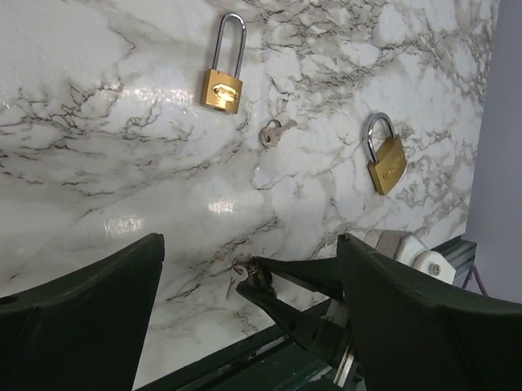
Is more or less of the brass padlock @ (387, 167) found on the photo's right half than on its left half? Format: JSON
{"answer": "more"}

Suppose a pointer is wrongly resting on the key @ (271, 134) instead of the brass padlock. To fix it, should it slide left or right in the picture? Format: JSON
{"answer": "right"}

